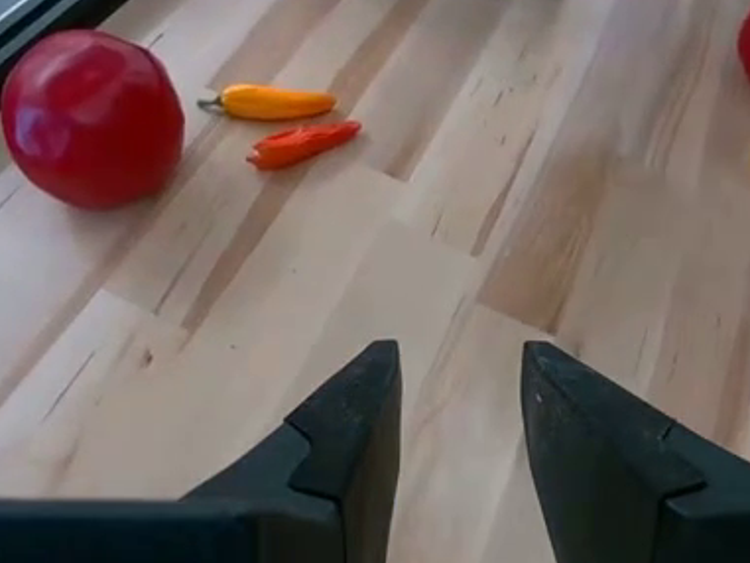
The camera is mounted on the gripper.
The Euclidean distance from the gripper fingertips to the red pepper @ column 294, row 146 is 0.211 m.
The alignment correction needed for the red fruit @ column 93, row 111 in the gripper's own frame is 0.130 m left and 0.028 m up.
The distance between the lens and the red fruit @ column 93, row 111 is 0.239 m.
